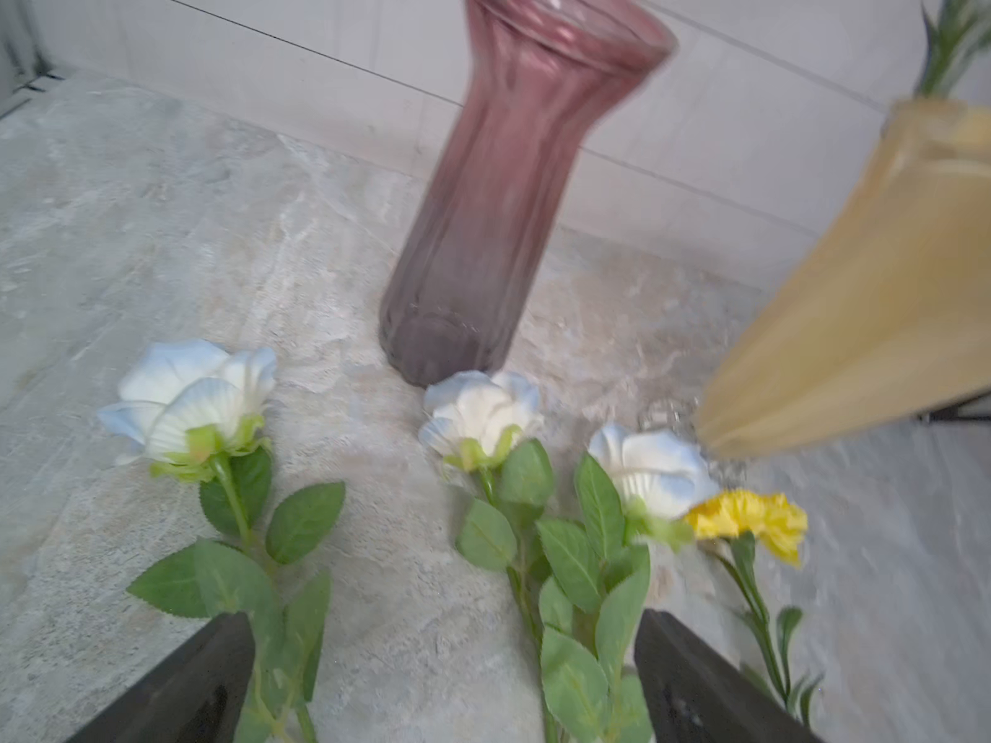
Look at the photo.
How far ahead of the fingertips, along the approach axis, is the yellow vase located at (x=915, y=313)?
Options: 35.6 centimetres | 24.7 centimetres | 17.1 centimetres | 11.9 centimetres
11.9 centimetres
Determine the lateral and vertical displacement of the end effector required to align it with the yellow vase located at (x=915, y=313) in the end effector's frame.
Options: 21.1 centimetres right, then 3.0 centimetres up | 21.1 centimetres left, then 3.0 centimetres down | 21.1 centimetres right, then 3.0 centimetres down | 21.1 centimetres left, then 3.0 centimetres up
21.1 centimetres right, then 3.0 centimetres up
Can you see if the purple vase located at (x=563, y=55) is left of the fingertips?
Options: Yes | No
No
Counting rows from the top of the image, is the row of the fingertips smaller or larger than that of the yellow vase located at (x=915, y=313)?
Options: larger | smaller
larger
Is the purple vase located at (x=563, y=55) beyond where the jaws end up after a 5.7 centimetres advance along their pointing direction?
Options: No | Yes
Yes
